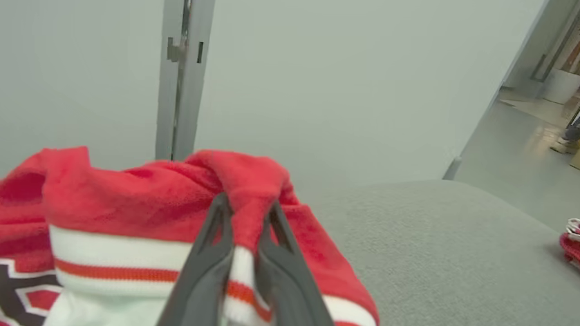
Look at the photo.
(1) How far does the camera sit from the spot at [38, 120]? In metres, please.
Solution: 0.466 m
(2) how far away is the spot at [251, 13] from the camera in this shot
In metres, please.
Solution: 0.586 m
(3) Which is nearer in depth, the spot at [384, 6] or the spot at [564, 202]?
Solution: The spot at [384, 6]
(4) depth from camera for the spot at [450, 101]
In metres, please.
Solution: 1.022 m
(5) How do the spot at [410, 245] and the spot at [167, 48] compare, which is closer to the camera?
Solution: The spot at [410, 245]
